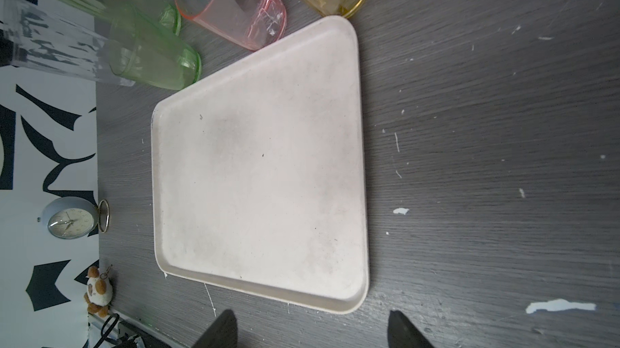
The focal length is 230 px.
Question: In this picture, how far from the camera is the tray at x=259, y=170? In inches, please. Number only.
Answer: 11.2

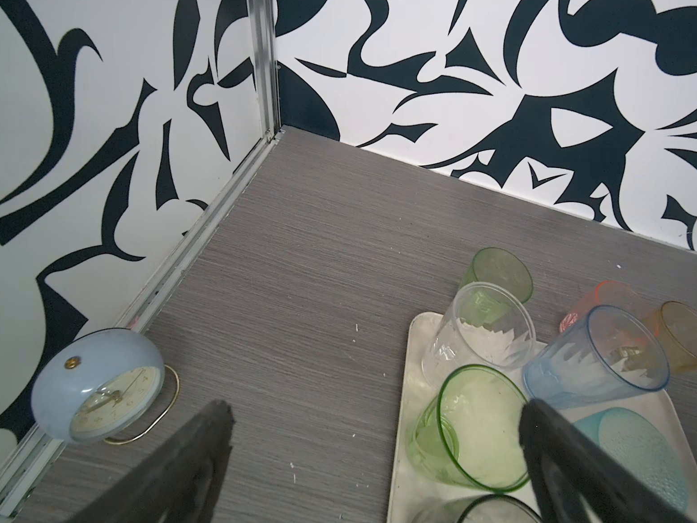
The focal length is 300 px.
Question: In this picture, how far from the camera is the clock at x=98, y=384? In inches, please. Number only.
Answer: 9.6

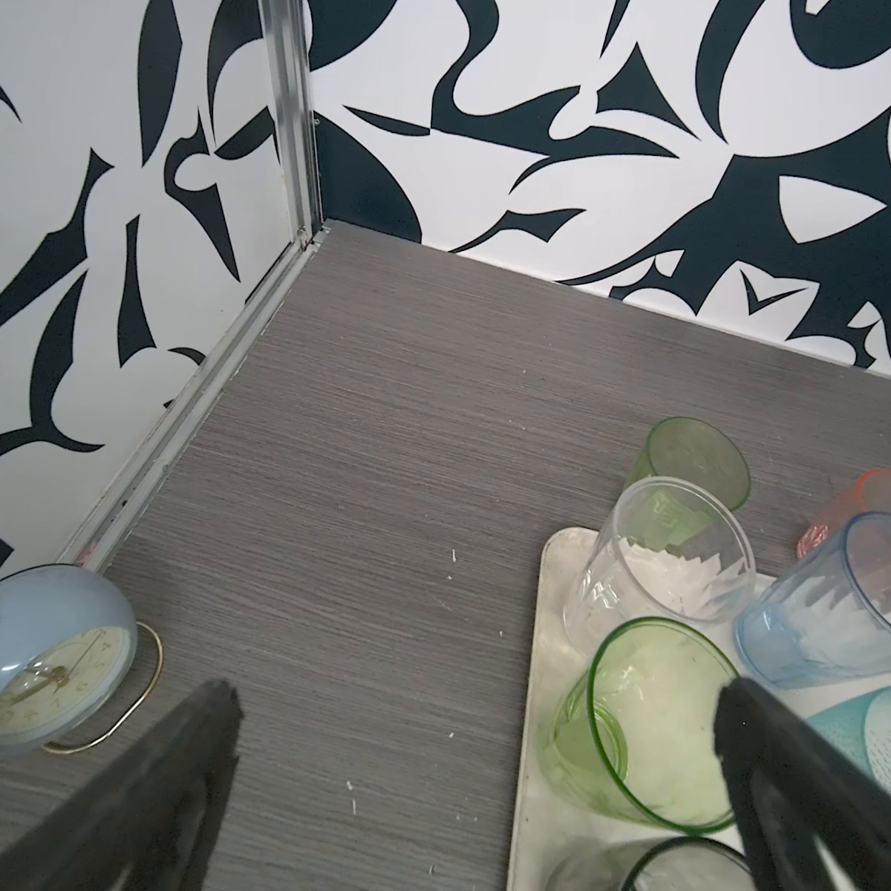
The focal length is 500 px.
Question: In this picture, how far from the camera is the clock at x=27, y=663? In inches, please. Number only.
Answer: 9.7

